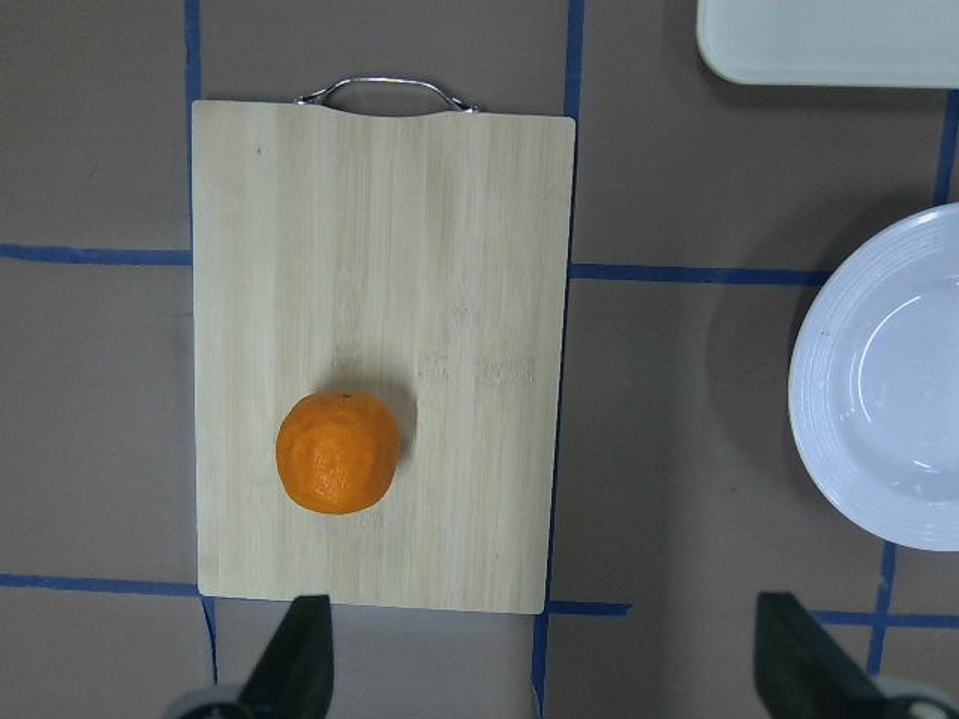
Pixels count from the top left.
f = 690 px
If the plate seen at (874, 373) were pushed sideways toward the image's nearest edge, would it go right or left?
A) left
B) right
B)
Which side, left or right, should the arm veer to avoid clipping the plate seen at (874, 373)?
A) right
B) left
B)
